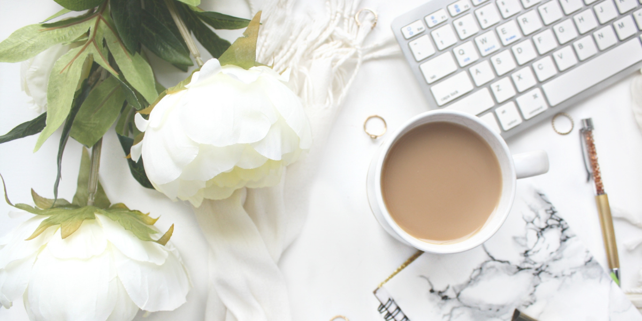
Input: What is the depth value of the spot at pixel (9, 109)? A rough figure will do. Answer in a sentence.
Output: In this image, the depth of the spot at pixel (9, 109) is roughly 34 cm.
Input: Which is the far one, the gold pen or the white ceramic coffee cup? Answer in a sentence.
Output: As for the gold pen and the white ceramic coffee cup, the farther away is the gold pen.
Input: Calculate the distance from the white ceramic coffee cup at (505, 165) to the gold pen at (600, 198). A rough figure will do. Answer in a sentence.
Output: In the real scene, the white ceramic coffee cup at (505, 165) and the gold pen at (600, 198) are separated by 12 cm, point to point.
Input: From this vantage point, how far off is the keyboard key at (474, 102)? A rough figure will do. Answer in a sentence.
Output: From where the picture was taken, the keyboard key at (474, 102) is about 34 cm away.
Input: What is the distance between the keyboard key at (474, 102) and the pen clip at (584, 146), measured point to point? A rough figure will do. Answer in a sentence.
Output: distance from the keyboard key at (474, 102) to the pen clip at (584, 146) is roughly 11 cm
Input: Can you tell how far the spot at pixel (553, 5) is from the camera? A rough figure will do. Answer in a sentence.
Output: The range from the camera to the spot at pixel (553, 5) is 35 cm.
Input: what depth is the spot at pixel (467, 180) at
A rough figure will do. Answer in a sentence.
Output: Measured from the camera, the spot at pixel (467, 180) is 32 cm away.
